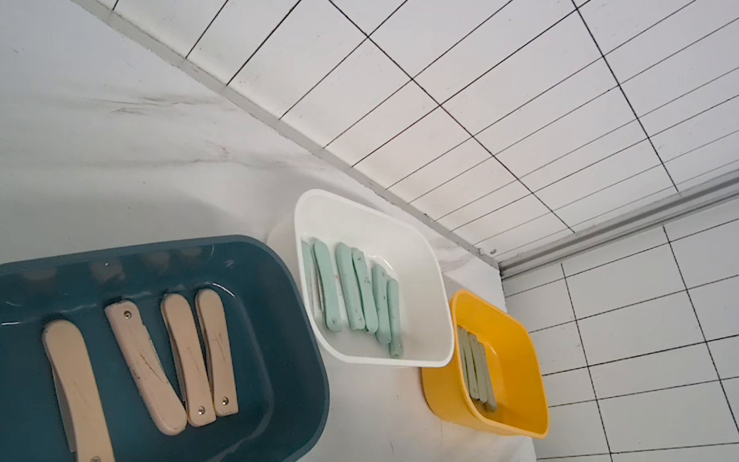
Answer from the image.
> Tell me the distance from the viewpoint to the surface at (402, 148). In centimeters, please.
The surface at (402, 148) sits about 65.2 cm away.
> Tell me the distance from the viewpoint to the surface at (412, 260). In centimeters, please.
The surface at (412, 260) sits about 58.9 cm away.
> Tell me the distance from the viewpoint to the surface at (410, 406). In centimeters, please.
The surface at (410, 406) sits about 54.4 cm away.
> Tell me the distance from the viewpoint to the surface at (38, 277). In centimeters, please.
The surface at (38, 277) sits about 22.6 cm away.
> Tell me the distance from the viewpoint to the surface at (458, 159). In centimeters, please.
The surface at (458, 159) sits about 69.0 cm away.
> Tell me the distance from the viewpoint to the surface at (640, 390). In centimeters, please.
The surface at (640, 390) sits about 78.4 cm away.
